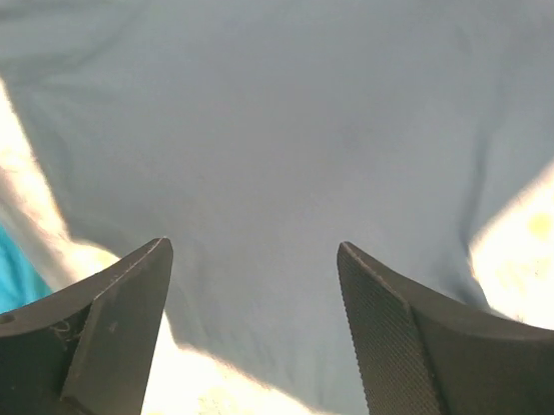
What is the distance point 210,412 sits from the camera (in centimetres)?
39.8

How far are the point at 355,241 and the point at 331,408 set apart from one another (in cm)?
17.6

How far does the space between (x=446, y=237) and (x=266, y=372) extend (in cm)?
24.0

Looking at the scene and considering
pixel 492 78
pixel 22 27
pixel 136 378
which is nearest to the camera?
pixel 136 378

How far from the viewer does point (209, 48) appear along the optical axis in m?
0.414

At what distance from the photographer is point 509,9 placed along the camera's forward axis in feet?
1.506

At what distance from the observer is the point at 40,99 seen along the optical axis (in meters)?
0.390

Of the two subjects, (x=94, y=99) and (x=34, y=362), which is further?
(x=94, y=99)

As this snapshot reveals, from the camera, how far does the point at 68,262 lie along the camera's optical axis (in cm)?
38.7

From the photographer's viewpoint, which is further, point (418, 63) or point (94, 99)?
point (418, 63)

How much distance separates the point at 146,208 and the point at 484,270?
1.213 feet

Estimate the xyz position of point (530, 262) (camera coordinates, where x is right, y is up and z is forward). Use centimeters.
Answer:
(28.0, -6.1, 44.8)

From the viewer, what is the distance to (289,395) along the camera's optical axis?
40.9 cm

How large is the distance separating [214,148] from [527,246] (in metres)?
0.361

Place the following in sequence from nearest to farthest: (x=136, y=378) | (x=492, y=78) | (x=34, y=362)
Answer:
(x=34, y=362) → (x=136, y=378) → (x=492, y=78)

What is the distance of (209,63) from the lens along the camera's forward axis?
413mm

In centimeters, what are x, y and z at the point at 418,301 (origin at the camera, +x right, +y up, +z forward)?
(3.1, -2.1, 8.9)

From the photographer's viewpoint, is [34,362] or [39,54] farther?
[39,54]

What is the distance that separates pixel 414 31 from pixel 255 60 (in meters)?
0.183

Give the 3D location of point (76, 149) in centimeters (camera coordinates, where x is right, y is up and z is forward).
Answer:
(-20.7, 6.0, 39.2)

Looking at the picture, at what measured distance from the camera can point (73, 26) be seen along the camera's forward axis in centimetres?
39.7

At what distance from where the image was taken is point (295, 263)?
41.5cm

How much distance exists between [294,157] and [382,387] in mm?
337
